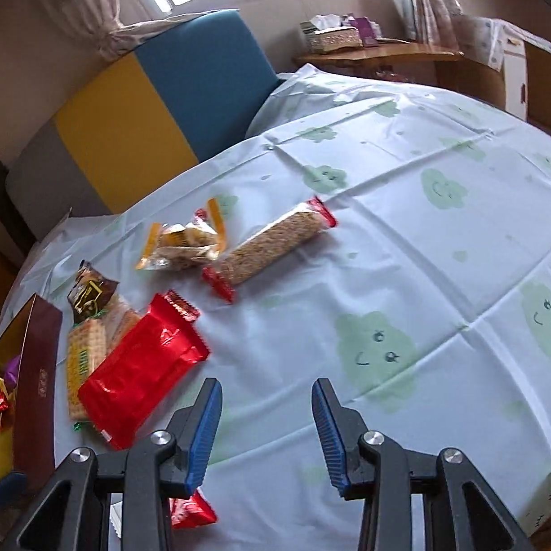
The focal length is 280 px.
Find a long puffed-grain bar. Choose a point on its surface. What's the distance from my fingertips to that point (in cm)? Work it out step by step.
Where the fingertips would meet: at (266, 387), depth ≈ 12.9 cm
Long puffed-grain bar: at (311, 217), depth ≈ 21.2 cm
Forward = object depth − fingertip depth = 21.2 − 12.9 = 8.3 cm
Right of the fingertips ≈ 3.7 cm
Down from the fingertips ≈ -11.2 cm
Distance = √(forward² + right² + down²) = √(8.3² + 3.7² + (-11.2)²) = 14.4 cm
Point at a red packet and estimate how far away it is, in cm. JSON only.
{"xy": [163, 345], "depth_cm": 19.6}
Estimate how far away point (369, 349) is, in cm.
15.8
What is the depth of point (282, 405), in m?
0.160
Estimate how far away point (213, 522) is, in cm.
11.9
